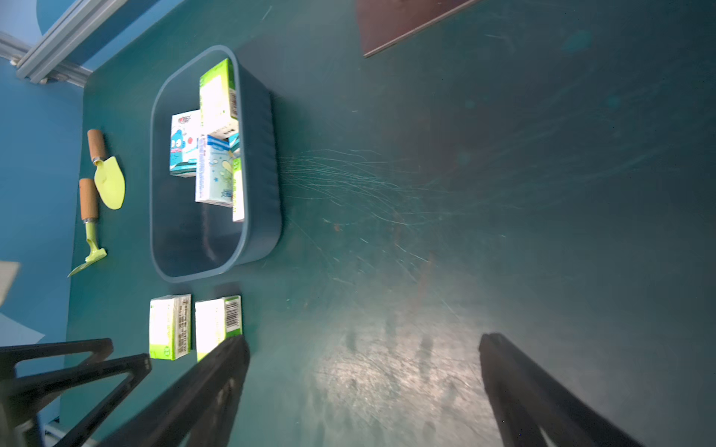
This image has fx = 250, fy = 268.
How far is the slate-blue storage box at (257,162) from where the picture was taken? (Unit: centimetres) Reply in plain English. 27.0 cm from the camera.
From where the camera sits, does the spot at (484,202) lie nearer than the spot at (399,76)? Yep.
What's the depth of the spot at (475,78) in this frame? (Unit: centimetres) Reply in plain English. Close to 23.1 cm.
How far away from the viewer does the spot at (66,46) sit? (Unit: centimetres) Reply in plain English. 49.3 cm or so.
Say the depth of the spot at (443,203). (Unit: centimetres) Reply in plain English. It's roughly 23.1 cm from the lens.
